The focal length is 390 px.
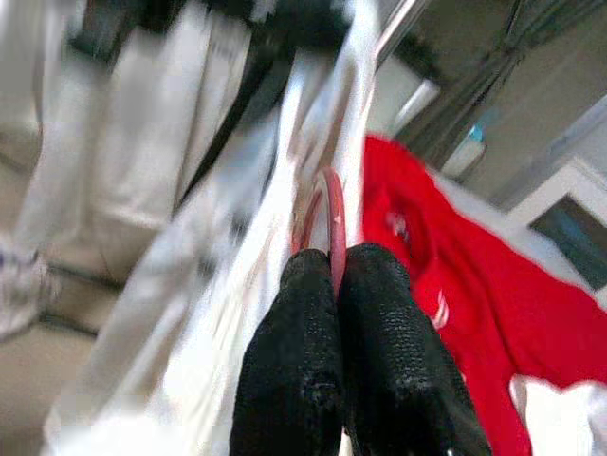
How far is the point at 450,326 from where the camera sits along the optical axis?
35.9 centimetres

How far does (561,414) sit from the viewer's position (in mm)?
332

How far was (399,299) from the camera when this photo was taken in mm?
69

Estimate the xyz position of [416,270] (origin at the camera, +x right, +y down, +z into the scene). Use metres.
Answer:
(0.125, 0.051, 0.420)

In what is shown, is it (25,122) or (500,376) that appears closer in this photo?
(500,376)

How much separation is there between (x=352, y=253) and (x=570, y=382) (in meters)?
0.492

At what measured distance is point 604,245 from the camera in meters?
1.033

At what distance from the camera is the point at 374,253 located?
84mm

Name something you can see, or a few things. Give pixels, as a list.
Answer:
- red hanger (337,228)

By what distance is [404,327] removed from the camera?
0.063m

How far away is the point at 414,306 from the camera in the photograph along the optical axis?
0.227 ft

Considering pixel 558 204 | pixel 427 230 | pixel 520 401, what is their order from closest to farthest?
pixel 520 401 < pixel 427 230 < pixel 558 204

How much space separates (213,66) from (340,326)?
0.710m

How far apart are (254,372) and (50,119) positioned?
630 millimetres

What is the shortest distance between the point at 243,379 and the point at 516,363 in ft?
1.405

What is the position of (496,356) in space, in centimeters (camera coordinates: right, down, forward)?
(19.3, 13.2, 37.9)

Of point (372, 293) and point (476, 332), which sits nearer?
point (372, 293)

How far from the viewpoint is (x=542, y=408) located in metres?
0.327
